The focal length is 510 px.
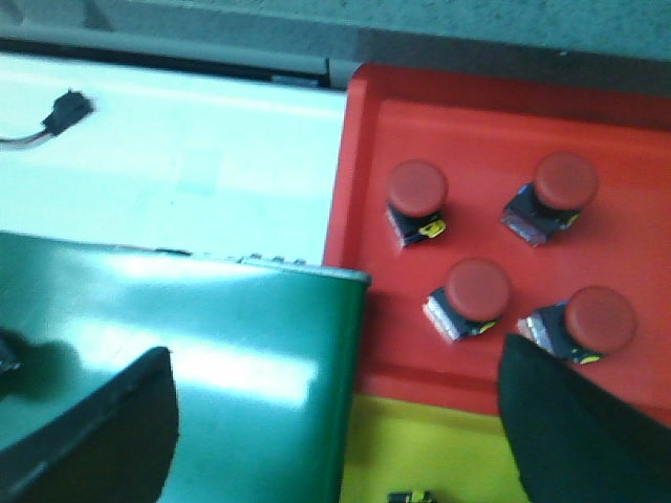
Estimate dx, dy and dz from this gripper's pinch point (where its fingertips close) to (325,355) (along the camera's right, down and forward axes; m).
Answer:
(-0.007, 0.036, 0.183)

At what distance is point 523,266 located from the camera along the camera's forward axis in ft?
1.251

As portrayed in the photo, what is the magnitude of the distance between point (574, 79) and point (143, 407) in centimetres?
35.3

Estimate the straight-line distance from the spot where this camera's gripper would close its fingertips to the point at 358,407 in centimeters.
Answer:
24.6

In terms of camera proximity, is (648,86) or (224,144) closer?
(648,86)

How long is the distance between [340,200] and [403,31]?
11.9cm

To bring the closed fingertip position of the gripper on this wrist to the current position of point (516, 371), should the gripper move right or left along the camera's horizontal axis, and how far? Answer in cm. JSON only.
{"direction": "right", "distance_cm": 3.4}

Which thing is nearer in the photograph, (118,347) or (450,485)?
(118,347)

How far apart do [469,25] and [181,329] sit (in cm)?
26.2

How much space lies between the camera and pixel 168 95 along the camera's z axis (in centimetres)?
43.7

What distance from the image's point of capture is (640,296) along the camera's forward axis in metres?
0.371

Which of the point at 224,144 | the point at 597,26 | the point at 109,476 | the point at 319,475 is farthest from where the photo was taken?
the point at 224,144

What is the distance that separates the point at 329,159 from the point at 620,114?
0.223 m

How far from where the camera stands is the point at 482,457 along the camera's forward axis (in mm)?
344

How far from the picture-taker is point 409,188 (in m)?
0.322

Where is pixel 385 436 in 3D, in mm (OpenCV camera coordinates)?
(36, 133, 349)

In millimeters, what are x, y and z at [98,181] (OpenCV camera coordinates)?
(-187, -46, 415)

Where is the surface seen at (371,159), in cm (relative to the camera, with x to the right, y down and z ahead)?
(3.1, -6.3, 41.0)

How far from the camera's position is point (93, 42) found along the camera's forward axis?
1.429 feet

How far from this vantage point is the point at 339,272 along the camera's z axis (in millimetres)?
313

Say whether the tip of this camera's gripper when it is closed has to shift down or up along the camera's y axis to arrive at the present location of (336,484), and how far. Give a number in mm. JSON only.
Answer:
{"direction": "down", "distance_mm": 102}

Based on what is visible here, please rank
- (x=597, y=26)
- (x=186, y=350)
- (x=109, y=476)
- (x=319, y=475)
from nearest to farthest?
(x=109, y=476), (x=319, y=475), (x=186, y=350), (x=597, y=26)

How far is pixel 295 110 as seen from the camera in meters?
0.429

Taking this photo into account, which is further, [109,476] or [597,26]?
[597,26]

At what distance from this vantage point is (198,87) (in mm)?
438

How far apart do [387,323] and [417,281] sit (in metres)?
0.039

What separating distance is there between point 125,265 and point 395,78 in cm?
23.8
